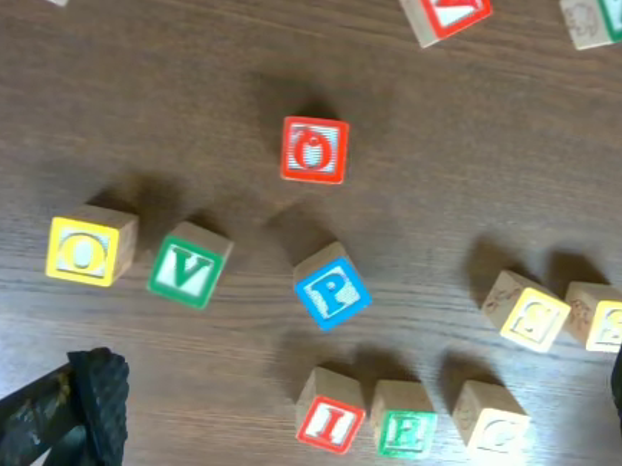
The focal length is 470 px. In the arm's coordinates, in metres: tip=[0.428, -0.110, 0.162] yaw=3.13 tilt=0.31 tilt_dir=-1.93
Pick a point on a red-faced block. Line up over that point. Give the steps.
Red-faced block: at (315, 144)
Going straight down, the gripper lands at: (321, 216)
Gap right in the image ≈ -0.004 m
Gap up in the image ≈ 0.041 m
Image right, in the arm's axes = (cos(yaw), sin(yaw)) = (cos(3.13), sin(3.13)) = (-1.000, 0.012)
Image up, in the arm's axes = (-sin(yaw), cos(yaw)) = (-0.012, -1.000)
Move = gap right × image right + gap up × image up = -0.004 × (-1.000, 0.012) + 0.041 × (-0.012, -1.000) = (0.004, -0.041) m
Goal = tip + move = (0.428, -0.110) + (0.004, -0.041) = (0.432, -0.151) m
Length of the move = √(0.004² + (-0.041)²) = 0.041 m
Lined up to begin with (within 0.02 m)? 0.041 ≥ 0.02, so no
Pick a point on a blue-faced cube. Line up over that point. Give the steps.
Blue-faced cube: at (331, 288)
Going straight down, the gripper lands at: (321, 216)
Gap right in the image ≈ 0.004 m
Gap up in the image ≈ -0.032 m
Image right, in the arm's axes = (cos(yaw), sin(yaw)) = (cos(3.13), sin(3.13)) = (-1.000, 0.012)
Image up, in the arm's axes = (-sin(yaw), cos(yaw)) = (-0.012, -1.000)
Move = gap right × image right + gap up × image up = 0.004 × (-1.000, 0.012) + (-0.032) × (-0.012, -1.000) = (-0.004, 0.032) m
Goal = tip + move = (0.428, -0.110) + (-0.004, 0.032) = (0.424, -0.078) m
Length of the move = √((-0.004)² + 0.032²) = 0.032 m
Lined up to begin with (within 0.02 m)? 0.032 ≥ 0.02, so no
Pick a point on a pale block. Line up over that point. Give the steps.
Pale block: at (608, 314)
Going straight down, the gripper lands at: (321, 216)
Gap right in the image ≈ 0.160 m
Gap up in the image ≈ -0.051 m
Image right, in the arm's axes = (cos(yaw), sin(yaw)) = (cos(3.13), sin(3.13)) = (-1.000, 0.012)
Image up, in the arm's axes = (-sin(yaw), cos(yaw)) = (-0.012, -1.000)
Move = gap right × image right + gap up × image up = 0.160 × (-1.000, 0.012) + (-0.051) × (-0.012, -1.000) = (-0.159, 0.053) m
Goal = tip + move = (0.428, -0.110) + (-0.159, 0.053) = (0.269, -0.057) m
Length of the move = √((-0.159)² + 0.053²) = 0.168 m
Lined up to begin with (within 0.02 m)? 0.168 ≥ 0.02, so no
